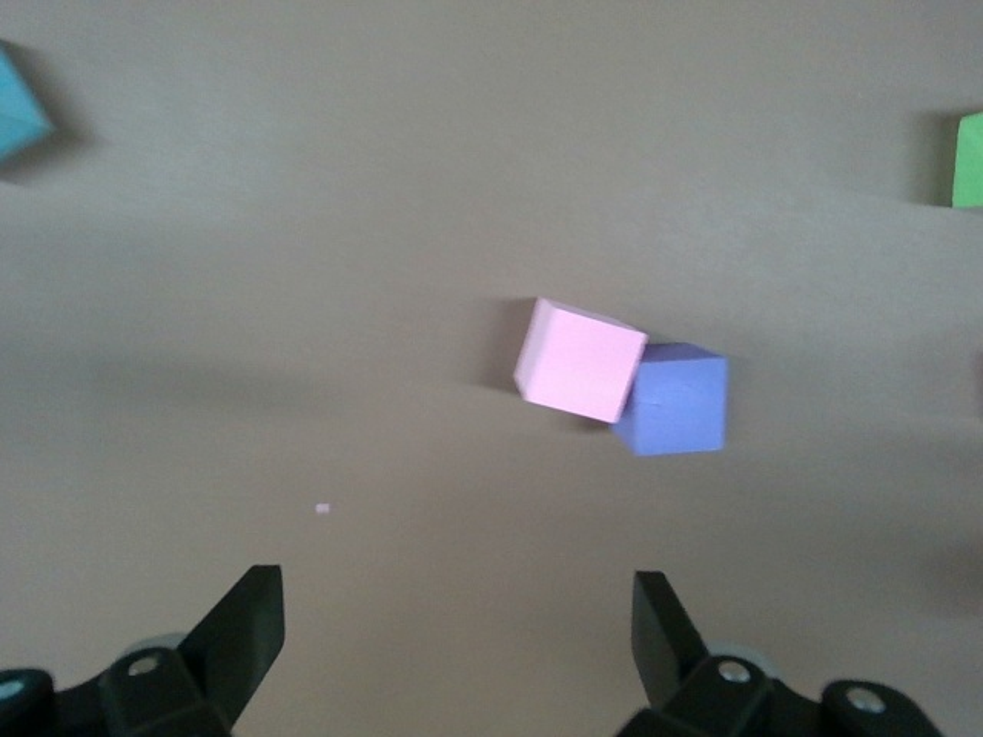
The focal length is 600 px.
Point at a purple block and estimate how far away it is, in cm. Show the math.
Pixel: (678, 403)
Opposite edges: (668, 453), (672, 344)
Span in the image = sqrt((672 - 668)^2 + (453 - 344)^2) = 109 px
Actual span ≈ 7.4 cm
Distance = focal length * actual span / span in the image = 600 * 7.4 / 109 = 40.7 cm
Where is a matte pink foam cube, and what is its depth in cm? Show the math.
Pixel: (578, 360)
Opposite edges: (563, 410), (593, 313)
Span in the image = sqrt((593 - 563)^2 + (410 - 313)^2) = 102 px
Actual span ≈ 6.2 cm
Distance = focal length * actual span / span in the image = 600 * 6.2 / 102 = 36.5 cm
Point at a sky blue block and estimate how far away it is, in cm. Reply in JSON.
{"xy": [25, 123], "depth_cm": 34.6}
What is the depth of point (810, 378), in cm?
43.8
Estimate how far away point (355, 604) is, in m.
0.440
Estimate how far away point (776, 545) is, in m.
0.459
